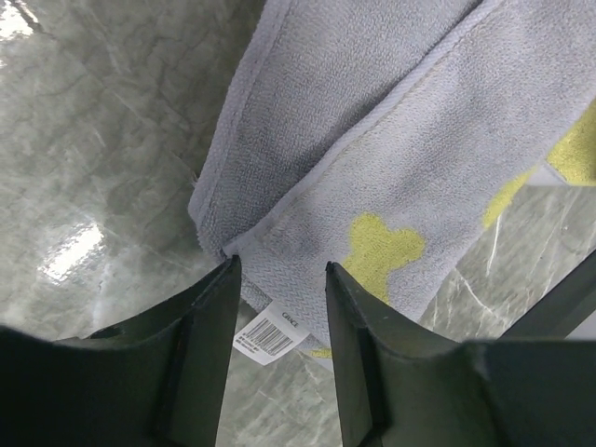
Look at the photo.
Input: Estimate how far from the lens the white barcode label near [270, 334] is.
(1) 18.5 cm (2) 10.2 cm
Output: (1) 18.5 cm
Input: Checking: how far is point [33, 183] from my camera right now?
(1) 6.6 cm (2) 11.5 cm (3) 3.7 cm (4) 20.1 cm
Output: (2) 11.5 cm
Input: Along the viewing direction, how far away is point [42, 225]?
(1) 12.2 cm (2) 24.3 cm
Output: (1) 12.2 cm
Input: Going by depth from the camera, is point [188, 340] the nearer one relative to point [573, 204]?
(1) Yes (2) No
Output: (1) Yes
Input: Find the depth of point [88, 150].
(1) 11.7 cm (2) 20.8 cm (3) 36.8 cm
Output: (1) 11.7 cm
